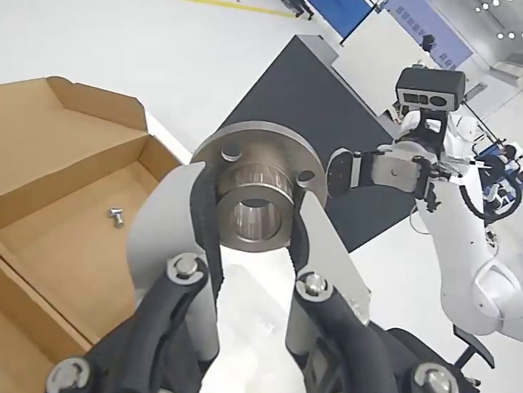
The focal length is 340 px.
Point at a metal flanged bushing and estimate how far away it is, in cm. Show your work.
Pixel: (260, 165)
Opposite edges: (217, 199), (321, 164)
Size in the image = sqrt((321 - 217)^2 + (199 - 164)^2) = 110 px
Real size ≈ 4.4 cm
Depth = focal length * real size / size in the image = 340 * 4.4 / 110 = 13.6 cm
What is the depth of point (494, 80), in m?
6.229
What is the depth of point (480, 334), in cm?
56.4
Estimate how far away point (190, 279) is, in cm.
8.8
